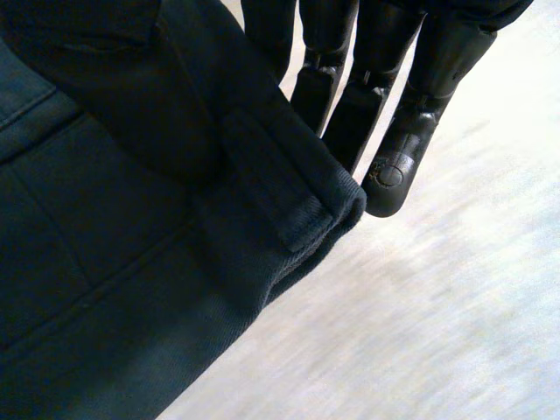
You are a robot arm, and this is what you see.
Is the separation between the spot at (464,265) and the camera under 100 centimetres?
yes
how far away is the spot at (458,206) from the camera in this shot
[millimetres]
Roughly 571 millimetres from the viewpoint.
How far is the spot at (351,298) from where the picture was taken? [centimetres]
53.0 centimetres from the camera.
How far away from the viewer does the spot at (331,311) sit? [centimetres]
The depth is 52.4 centimetres.
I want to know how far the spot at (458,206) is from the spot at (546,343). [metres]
About 0.242 metres, straight-line.
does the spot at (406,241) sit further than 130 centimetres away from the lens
no
